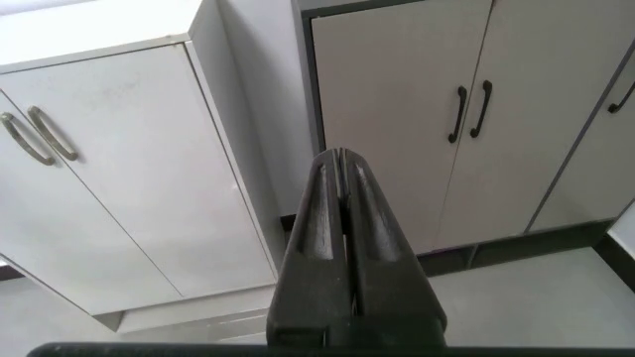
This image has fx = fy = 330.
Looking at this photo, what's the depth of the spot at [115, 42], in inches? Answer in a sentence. The distance between the lens and the spot at [115, 42] is 18.7 inches.
